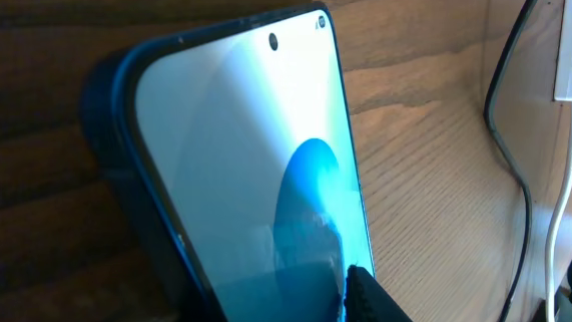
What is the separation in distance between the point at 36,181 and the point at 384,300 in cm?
7.6

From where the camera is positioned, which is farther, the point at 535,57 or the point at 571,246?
the point at 571,246

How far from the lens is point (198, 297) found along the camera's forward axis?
6.2cm

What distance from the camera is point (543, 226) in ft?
1.18

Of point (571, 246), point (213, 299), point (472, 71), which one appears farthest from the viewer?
point (571, 246)

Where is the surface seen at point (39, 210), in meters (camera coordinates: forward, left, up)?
(0.065, 0.049, -0.010)

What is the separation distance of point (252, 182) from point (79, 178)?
1.41 inches

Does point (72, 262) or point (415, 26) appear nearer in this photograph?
point (72, 262)

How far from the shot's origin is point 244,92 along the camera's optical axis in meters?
0.07

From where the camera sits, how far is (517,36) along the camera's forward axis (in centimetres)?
19.2

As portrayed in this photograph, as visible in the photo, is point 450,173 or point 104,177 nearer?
point 104,177

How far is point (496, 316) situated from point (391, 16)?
32.2 centimetres

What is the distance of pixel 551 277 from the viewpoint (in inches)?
15.20

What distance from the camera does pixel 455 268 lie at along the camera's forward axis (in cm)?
21.2

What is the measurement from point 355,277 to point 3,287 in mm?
77

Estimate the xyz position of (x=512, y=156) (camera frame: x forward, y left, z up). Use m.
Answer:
(0.238, -0.171, 0.003)

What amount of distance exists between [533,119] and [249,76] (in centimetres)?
29.3

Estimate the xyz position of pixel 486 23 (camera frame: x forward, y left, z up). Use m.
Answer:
(0.178, -0.112, 0.077)

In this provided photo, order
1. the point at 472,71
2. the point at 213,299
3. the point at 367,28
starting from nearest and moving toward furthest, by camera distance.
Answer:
the point at 213,299
the point at 367,28
the point at 472,71

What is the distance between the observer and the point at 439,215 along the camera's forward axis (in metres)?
0.18

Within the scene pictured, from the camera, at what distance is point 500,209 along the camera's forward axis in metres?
0.25

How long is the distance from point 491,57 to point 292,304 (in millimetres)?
191

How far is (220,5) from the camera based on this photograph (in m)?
0.08
